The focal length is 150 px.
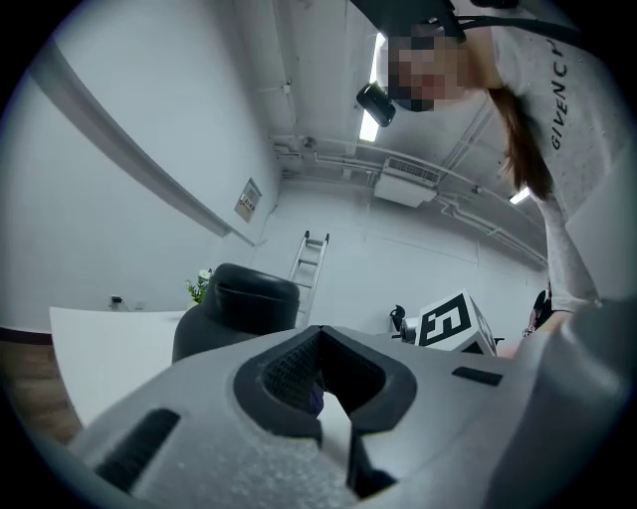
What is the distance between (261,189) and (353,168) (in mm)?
1681

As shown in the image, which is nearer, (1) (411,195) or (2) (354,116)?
(2) (354,116)

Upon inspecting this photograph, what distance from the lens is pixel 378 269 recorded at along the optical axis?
8.098ft

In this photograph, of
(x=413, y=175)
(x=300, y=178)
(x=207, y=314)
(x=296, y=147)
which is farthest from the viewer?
(x=300, y=178)

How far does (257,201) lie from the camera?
2.247 meters

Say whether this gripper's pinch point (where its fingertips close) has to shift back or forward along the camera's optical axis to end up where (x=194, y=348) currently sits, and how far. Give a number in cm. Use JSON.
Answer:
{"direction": "back", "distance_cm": 2.5}

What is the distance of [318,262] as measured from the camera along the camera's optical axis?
2338 millimetres

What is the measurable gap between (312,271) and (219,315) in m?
2.310

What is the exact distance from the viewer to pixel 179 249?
1.213 meters

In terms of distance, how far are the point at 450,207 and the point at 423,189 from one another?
0.869 m

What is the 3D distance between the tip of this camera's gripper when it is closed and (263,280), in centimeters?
6.3

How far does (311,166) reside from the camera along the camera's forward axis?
2844 mm

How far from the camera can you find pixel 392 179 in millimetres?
2150

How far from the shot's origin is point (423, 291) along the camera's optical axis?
2366mm

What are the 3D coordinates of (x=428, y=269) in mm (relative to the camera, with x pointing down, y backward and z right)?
(297, -2474, 2067)

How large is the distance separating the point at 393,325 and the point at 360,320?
58.3 cm

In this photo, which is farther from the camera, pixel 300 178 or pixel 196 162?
pixel 300 178

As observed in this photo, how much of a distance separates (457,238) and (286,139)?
3983 millimetres

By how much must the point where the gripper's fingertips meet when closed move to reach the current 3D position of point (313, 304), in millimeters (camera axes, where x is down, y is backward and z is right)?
(735, -2163, -98)

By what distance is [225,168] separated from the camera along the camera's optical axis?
55.28 inches

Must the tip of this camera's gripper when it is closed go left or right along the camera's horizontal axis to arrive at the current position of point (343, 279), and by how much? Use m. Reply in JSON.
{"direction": "right", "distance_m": 0.399}

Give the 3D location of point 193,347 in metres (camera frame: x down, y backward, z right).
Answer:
(0.071, -0.083, -0.095)

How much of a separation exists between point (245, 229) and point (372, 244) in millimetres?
2124

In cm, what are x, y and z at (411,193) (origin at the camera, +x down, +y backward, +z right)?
(-107.1, -229.8, 162.5)

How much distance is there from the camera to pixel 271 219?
2697 mm

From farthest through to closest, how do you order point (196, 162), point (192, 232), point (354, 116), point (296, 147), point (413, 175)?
point (296, 147), point (413, 175), point (354, 116), point (192, 232), point (196, 162)
